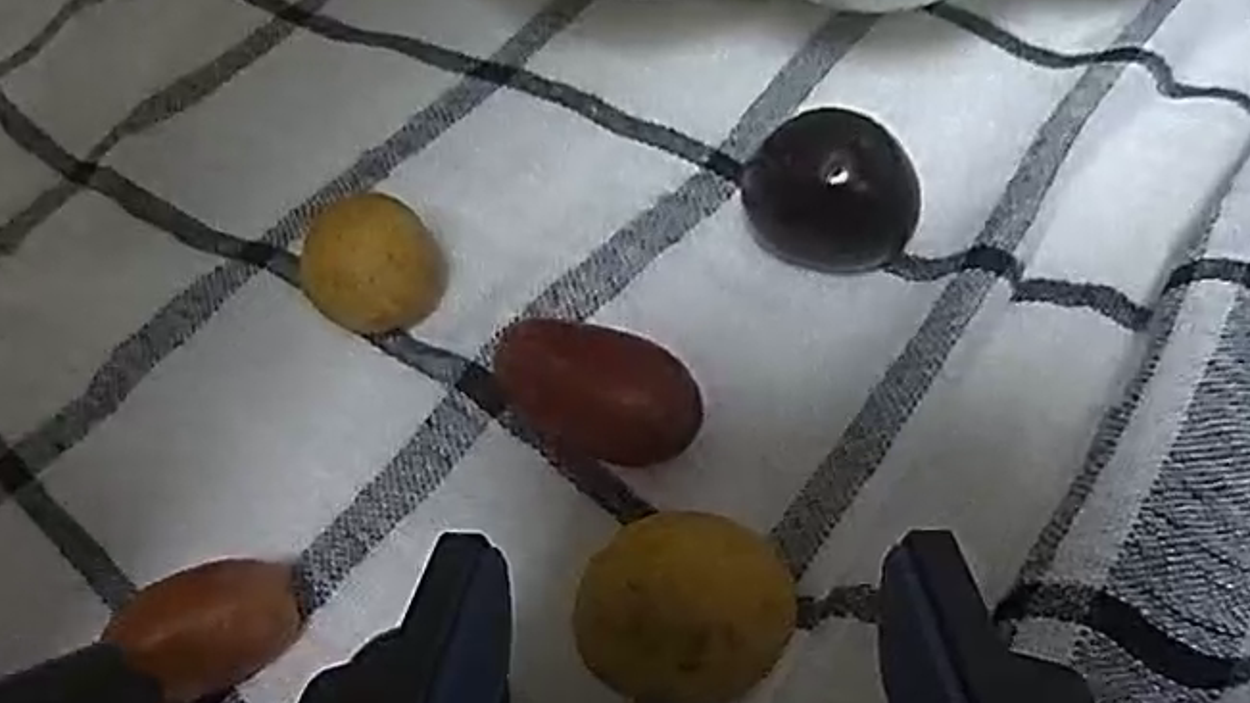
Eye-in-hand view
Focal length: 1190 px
Any idea how wide the yellow fruit @ x=688, y=609 is?
roughly 0.027 m

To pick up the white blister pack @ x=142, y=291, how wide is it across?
I can't tell, because I don't see any white blister pack.

